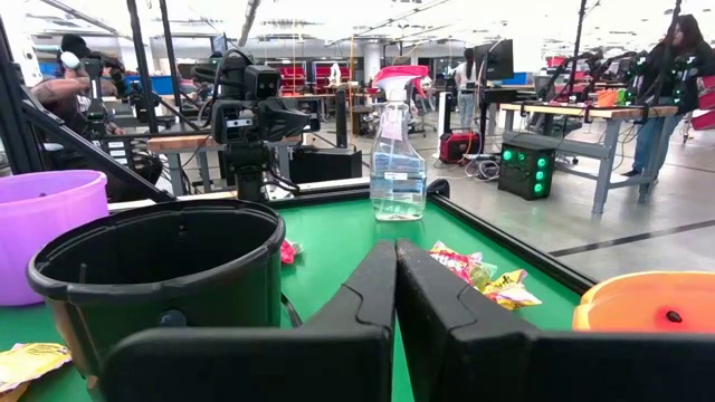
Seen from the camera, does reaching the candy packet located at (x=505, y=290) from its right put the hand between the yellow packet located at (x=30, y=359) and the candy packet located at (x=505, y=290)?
No.
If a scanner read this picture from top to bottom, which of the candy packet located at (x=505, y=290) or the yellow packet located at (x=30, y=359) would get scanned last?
The yellow packet.
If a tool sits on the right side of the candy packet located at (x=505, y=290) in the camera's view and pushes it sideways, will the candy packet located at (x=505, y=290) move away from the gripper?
No.
